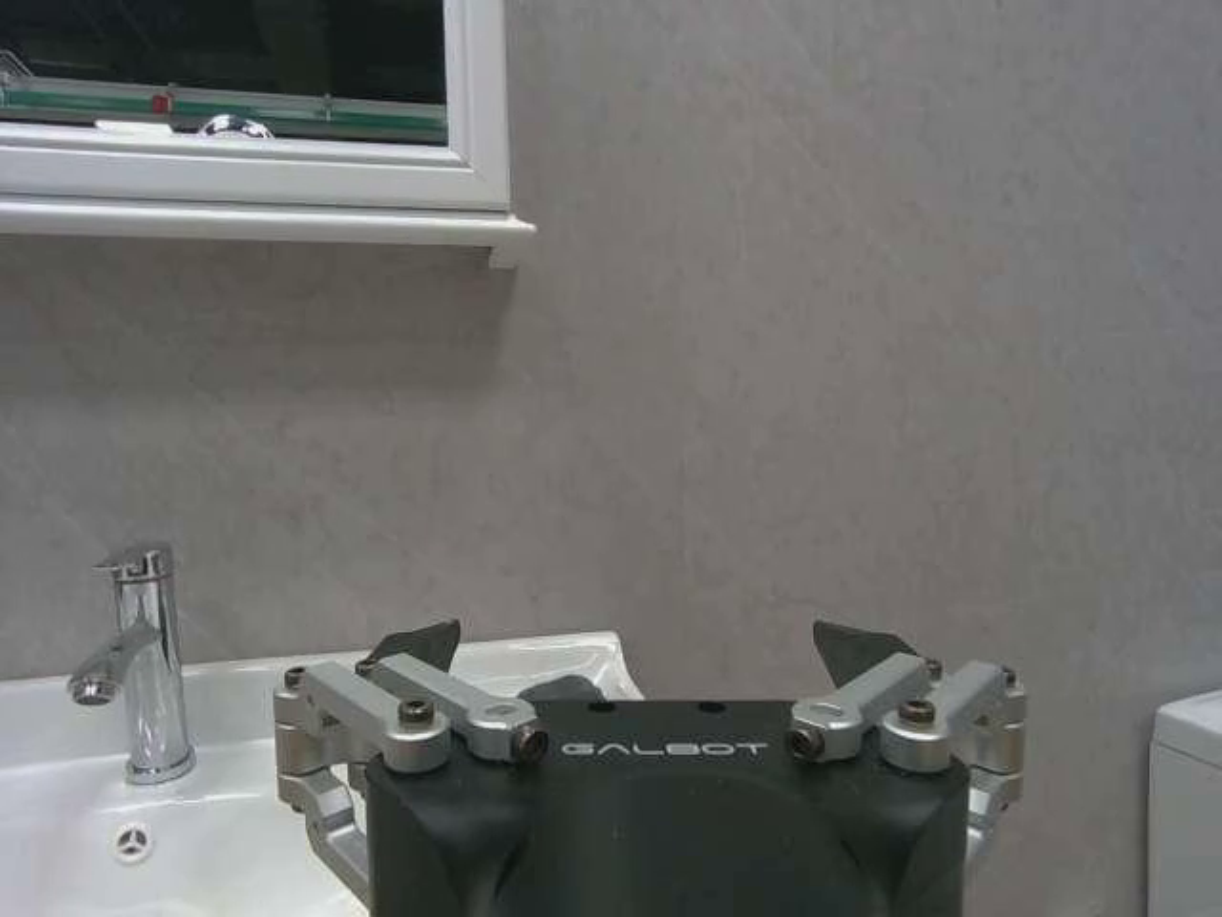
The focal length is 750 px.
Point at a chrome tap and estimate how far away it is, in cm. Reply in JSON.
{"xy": [142, 663], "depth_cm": 58.0}
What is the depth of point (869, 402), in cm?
79.7
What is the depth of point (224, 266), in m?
0.656
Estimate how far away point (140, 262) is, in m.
0.641
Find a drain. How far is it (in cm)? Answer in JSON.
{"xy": [134, 839], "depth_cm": 54.6}
